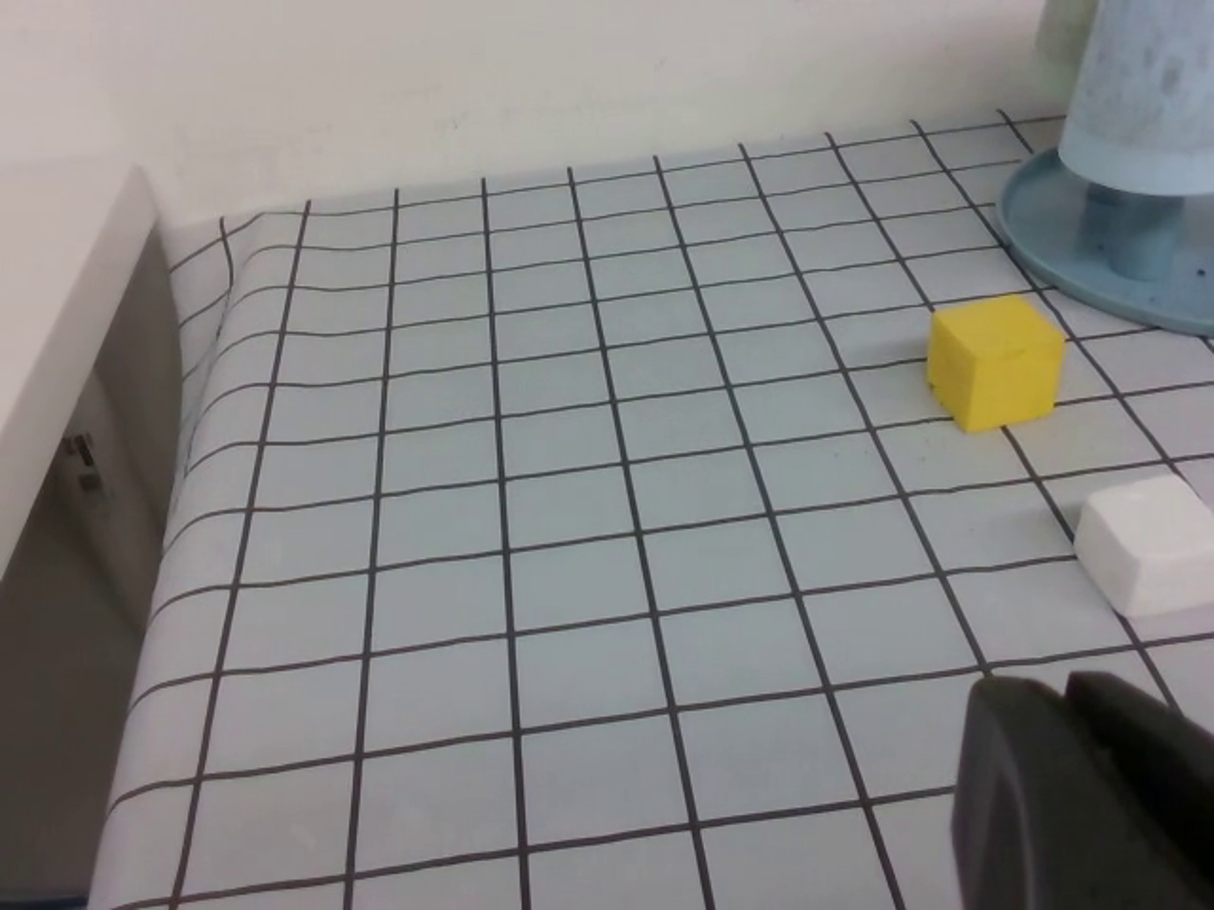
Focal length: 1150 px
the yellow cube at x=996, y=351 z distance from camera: 472 mm
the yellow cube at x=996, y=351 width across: 57 mm
